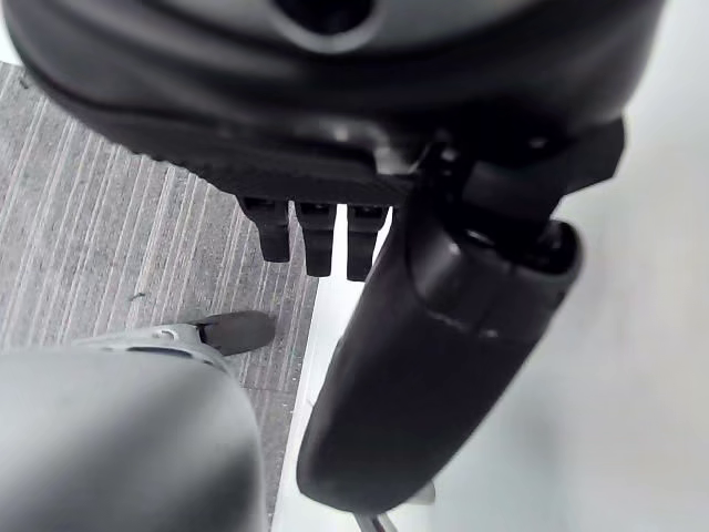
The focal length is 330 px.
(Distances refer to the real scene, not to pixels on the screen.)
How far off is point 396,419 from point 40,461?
0.256ft

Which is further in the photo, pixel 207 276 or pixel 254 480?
pixel 207 276

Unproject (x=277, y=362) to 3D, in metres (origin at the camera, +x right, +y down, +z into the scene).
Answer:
(-0.169, 0.155, 0.615)

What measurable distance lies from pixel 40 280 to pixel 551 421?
0.696m

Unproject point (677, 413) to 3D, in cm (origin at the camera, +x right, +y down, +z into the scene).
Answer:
(8.2, 3.6, 9.0)

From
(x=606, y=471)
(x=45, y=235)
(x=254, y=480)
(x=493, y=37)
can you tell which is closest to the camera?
(x=493, y=37)

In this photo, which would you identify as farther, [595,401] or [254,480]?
[254,480]

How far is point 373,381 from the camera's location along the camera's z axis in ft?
0.201

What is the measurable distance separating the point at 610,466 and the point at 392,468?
74mm

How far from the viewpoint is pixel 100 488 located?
0.237 ft

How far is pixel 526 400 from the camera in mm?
133

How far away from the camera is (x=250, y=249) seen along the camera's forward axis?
1.964ft

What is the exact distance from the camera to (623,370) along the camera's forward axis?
103 mm

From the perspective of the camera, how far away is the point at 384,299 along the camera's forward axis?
5.6 cm

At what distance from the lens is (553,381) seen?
0.409ft

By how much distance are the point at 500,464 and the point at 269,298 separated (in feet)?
1.721

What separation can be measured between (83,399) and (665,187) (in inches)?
9.22

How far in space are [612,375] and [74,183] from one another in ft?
2.341

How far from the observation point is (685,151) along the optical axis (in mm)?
100

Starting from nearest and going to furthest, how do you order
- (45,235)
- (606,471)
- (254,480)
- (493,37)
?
1. (493,37)
2. (606,471)
3. (254,480)
4. (45,235)

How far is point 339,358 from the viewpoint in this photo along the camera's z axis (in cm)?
6.6

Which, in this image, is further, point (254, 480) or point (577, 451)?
point (254, 480)

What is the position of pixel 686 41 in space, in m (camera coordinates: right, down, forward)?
(0.102, -0.076, 0.106)
